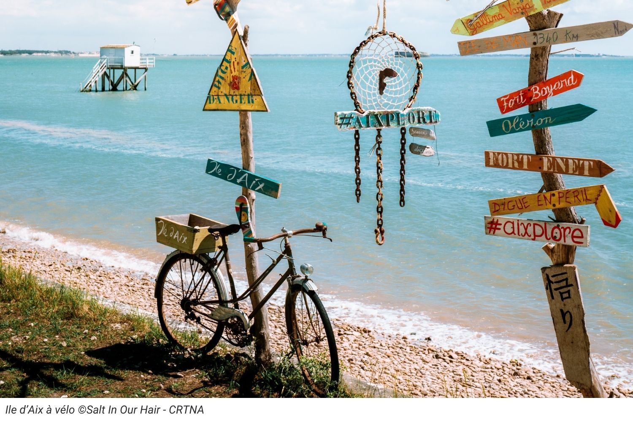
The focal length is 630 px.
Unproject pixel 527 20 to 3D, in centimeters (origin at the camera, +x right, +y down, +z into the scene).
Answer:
(145, -131, 431)

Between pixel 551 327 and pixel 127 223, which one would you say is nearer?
pixel 551 327

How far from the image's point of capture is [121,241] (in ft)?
43.5

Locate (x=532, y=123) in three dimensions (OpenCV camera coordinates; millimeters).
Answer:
(1470, -593, 4262)

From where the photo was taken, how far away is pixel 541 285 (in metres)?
10.9

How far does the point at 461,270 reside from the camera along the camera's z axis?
38.9ft

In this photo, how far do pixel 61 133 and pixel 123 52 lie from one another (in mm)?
26316

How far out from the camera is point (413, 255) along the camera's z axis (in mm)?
12836

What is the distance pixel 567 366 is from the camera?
4.62 meters

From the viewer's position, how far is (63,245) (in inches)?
498

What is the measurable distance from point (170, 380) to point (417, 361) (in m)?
3.39

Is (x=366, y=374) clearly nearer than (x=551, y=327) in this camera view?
Yes

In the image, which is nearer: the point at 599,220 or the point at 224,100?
the point at 224,100

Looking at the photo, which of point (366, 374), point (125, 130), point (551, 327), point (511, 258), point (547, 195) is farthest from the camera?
point (125, 130)

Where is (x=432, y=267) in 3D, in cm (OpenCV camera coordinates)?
(225, 109, 1209)

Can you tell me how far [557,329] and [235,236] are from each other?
1010 cm

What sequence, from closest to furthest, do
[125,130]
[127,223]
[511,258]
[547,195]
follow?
[547,195], [511,258], [127,223], [125,130]

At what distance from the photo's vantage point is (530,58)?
434 centimetres

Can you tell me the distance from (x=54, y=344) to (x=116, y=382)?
96 cm

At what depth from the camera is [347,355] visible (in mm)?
7359

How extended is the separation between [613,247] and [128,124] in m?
31.2

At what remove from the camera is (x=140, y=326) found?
6086mm

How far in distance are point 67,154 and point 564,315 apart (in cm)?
2494
